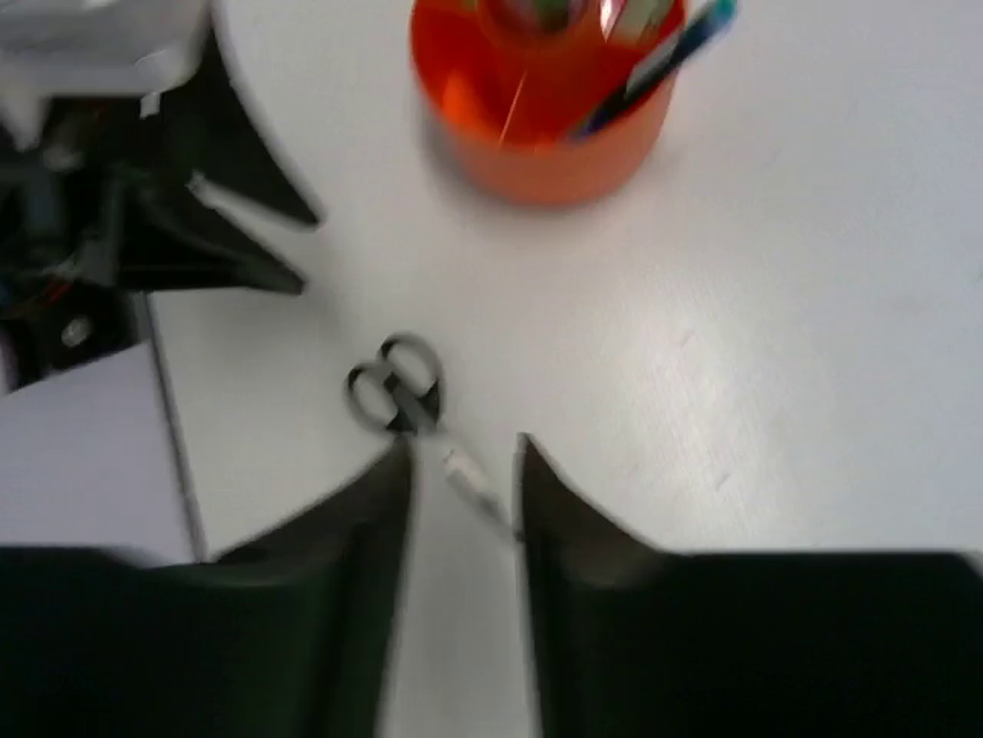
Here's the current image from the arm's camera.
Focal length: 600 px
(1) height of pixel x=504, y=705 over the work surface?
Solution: 0 millimeters
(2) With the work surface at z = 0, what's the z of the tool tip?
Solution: 234 millimeters
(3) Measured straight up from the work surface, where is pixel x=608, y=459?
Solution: 0 millimeters
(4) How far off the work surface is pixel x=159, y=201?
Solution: 191 millimeters
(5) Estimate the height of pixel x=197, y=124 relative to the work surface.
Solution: 177 millimeters
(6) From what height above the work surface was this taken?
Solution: 381 millimeters
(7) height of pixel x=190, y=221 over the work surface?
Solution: 177 millimeters
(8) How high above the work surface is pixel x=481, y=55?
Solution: 34 millimeters
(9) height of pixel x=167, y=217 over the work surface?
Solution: 184 millimeters
